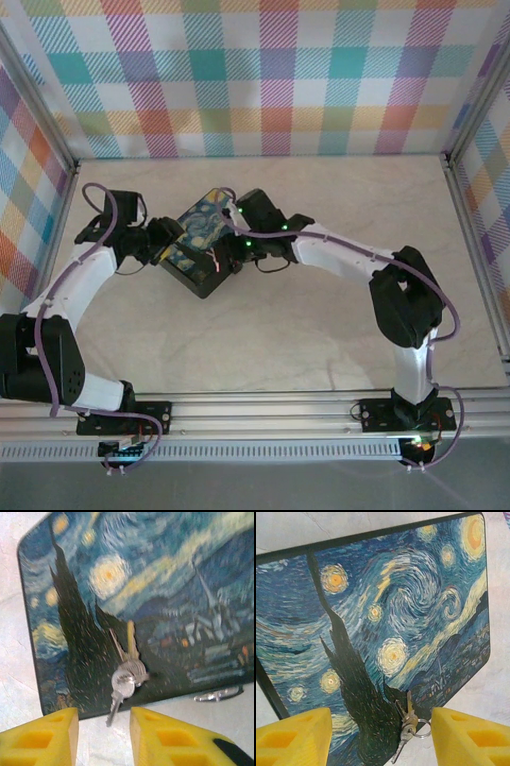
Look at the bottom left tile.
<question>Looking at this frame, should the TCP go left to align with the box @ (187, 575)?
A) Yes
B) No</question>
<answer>B)</answer>
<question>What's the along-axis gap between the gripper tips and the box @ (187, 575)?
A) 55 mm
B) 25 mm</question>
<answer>A)</answer>
